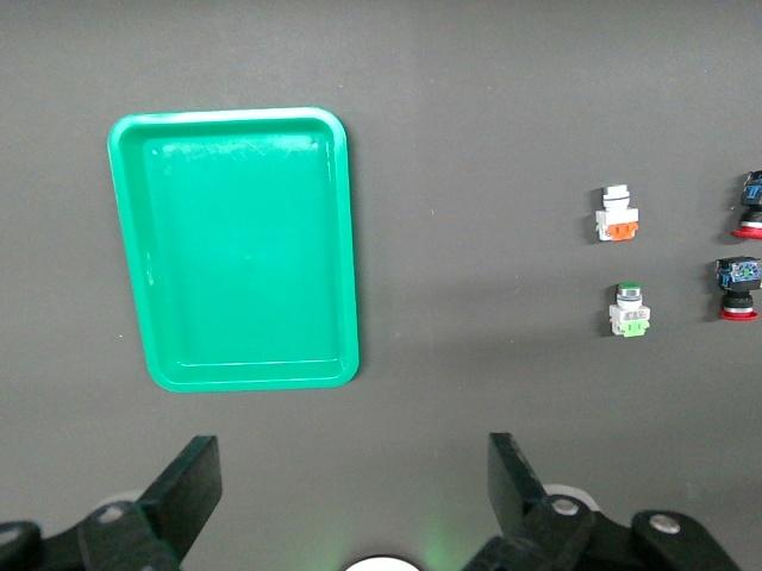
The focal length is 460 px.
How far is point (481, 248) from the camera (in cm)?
56.5
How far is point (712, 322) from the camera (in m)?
0.59
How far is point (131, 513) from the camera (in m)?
0.11
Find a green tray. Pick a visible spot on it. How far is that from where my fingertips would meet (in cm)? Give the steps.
Where the fingertips would meet: at (355, 464), depth ≈ 16.4 cm
Green tray: at (233, 196), depth ≈ 54.5 cm
Ahead = object depth - fingertip depth = 54.5 - 16.4 = 38.1 cm
Right of the fingertips ≈ -16.8 cm
Down from the fingertips ≈ -17.3 cm
Total distance = √(ahead² + right² + down²) = √(38.1² + (-16.8)² + (-17.3)²) = 45.1 cm
